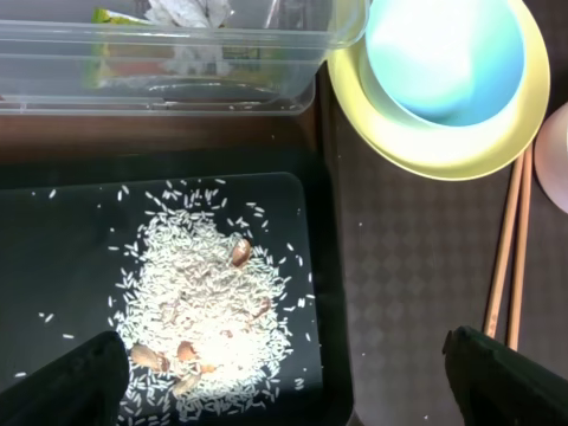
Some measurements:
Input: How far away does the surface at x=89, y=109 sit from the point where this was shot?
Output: 26.4 cm
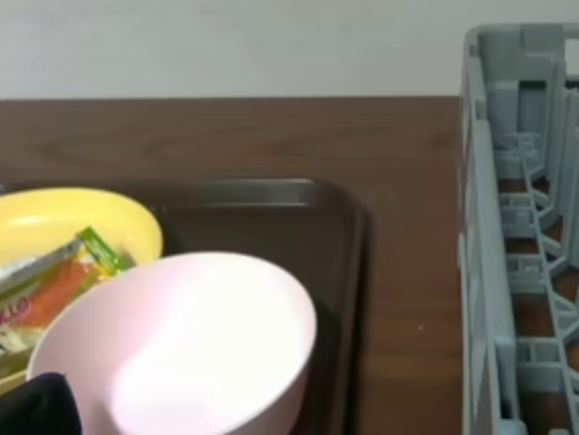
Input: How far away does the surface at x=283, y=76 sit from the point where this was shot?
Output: 60.4 cm
